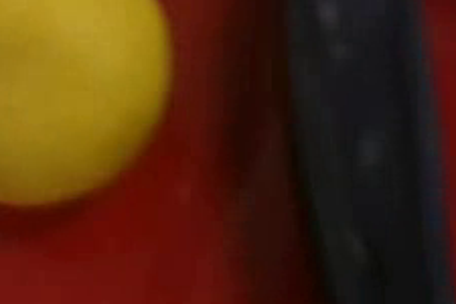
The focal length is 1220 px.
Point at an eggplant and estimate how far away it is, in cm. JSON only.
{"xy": [384, 201], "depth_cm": 31.3}
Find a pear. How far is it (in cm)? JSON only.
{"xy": [17, 53], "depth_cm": 28.1}
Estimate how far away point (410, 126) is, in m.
0.317
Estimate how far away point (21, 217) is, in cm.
33.2
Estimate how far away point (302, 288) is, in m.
0.322
